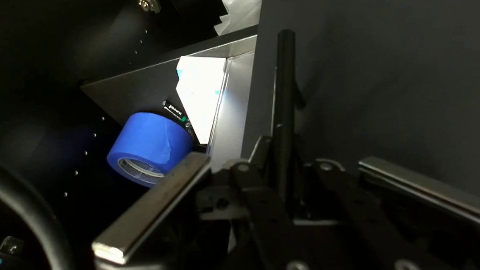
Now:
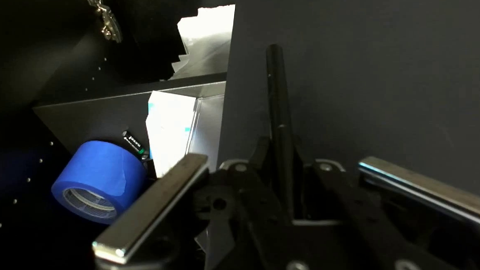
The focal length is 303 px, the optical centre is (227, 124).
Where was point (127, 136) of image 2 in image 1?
[167, 105]
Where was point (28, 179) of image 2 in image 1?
[85, 152]
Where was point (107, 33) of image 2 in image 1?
[144, 4]
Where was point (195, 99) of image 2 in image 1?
[224, 60]
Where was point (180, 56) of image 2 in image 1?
[221, 17]
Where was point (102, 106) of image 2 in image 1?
[138, 77]
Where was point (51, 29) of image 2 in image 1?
[88, 8]
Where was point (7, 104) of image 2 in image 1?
[58, 85]
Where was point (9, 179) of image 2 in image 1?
[69, 154]
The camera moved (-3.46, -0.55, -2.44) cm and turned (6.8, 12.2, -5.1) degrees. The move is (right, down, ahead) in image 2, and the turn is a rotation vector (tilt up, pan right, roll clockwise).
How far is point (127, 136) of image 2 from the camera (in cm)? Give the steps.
Same point in image 1: (167, 105)
Lens distortion: small
With the camera's turn undone = (167, 105) rotated by (-6.8, -12.2, 5.1) degrees = (97, 132)
Disparity in x = 97 − 127 = -30 px
Pixels from centre = 97 − 227 = -130 px
Depth = (focal length × move right − pixels from centre × move ahead) ÷ disparity = (303 × (-3.46) − (-130) × (-2.44)) ÷ (-30) = (-1048.38 − 317.2) ÷ (-30) = -1365.58 ÷ (-30) = 45.5 cm
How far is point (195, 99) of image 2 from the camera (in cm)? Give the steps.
Same point in image 1: (224, 60)
Lens distortion: small
With the camera's turn undone = (224, 60) rotated by (-6.8, -12.2, 5.1) degrees = (163, 93)
Disparity in x = 163 − 195 = -32 px
Pixels from centre = 163 − 227 = -64 px
Depth = (focal length × move right − pixels from centre × move ahead) ÷ disparity = (303 × (-3.46) − (-64) × (-2.44)) ÷ (-32) = (-1048.38 − 156.16) ÷ (-32) = -1204.54 ÷ (-32) = 37.6 cm
